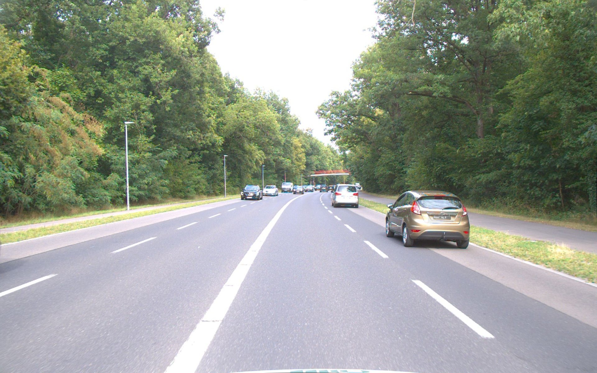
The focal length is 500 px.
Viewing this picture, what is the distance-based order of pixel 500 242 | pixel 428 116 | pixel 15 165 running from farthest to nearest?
1. pixel 428 116
2. pixel 15 165
3. pixel 500 242

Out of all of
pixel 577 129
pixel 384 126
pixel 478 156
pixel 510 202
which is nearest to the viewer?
pixel 577 129

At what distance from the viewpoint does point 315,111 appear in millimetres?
75547

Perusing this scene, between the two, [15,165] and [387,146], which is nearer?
[15,165]

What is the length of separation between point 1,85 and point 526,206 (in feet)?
87.6

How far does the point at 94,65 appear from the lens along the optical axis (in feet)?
128

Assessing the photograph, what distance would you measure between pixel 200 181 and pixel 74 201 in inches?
1361

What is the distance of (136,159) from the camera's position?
36.2 metres

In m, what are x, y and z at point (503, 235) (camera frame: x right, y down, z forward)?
(6.23, 1.54, 15.62)

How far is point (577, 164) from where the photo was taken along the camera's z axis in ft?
79.7

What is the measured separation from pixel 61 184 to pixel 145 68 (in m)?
14.5

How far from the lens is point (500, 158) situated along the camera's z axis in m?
32.7

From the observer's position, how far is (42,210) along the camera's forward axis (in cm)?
2645

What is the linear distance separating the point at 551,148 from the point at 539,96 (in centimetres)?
264

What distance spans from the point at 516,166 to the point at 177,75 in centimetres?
2832

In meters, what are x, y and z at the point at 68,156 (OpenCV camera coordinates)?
(-12.87, -1.41, 27.50)

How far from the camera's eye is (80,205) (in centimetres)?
2981

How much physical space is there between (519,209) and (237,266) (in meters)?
22.7

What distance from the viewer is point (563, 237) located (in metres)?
15.2

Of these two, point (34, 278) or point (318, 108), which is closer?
point (34, 278)

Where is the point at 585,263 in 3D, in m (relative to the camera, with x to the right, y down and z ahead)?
(5.79, 1.57, 10.30)

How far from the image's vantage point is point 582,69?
21447 millimetres

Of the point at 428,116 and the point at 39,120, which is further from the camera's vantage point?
the point at 428,116
